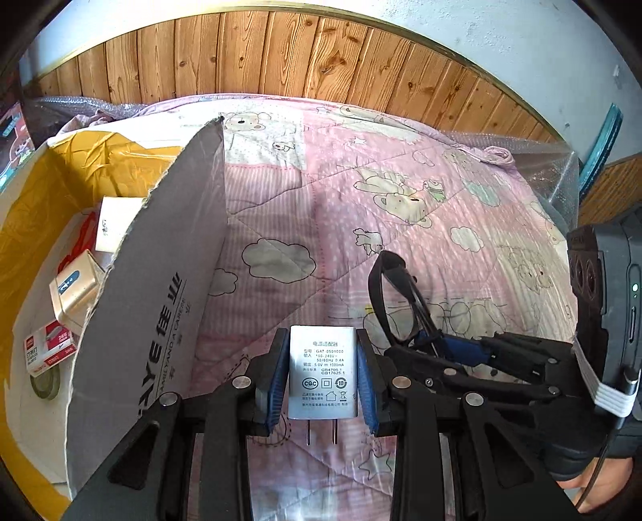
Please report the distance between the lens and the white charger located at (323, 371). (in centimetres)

Looks like 9.8 centimetres.

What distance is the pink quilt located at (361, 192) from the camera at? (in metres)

0.300 metres, roughly.

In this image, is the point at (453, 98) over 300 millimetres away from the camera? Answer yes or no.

Yes.

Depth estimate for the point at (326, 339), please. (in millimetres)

The depth is 103 millimetres.

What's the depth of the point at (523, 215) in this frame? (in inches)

It's roughly 16.2 inches from the lens.

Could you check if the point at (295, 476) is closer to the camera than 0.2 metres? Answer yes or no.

Yes.

